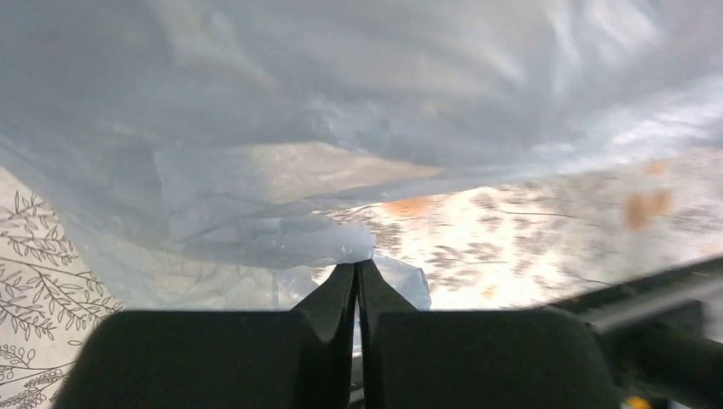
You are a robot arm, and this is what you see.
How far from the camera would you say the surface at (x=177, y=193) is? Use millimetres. 197 millimetres.
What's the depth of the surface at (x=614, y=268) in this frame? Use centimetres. Roughly 34.5 centimetres.
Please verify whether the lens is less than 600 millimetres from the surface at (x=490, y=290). Yes.
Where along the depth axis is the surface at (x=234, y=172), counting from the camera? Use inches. Around 8.3 inches.
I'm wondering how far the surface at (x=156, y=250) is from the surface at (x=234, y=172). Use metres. About 0.059 metres, straight-line.
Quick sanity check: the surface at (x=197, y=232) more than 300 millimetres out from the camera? No.
